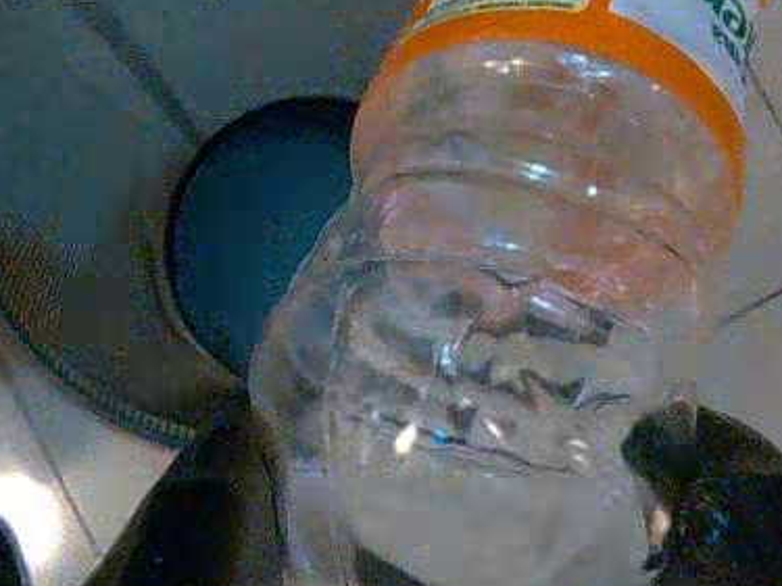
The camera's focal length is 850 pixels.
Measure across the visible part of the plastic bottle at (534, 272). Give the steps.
Real span ≈ 4.8 cm
Opposite edges: (330, 225), (697, 310)
Span in the image = √((697 - 330)² + (310 - 225)²) = 377 px
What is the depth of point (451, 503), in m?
0.090
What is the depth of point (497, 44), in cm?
11.6
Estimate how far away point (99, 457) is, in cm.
61.5
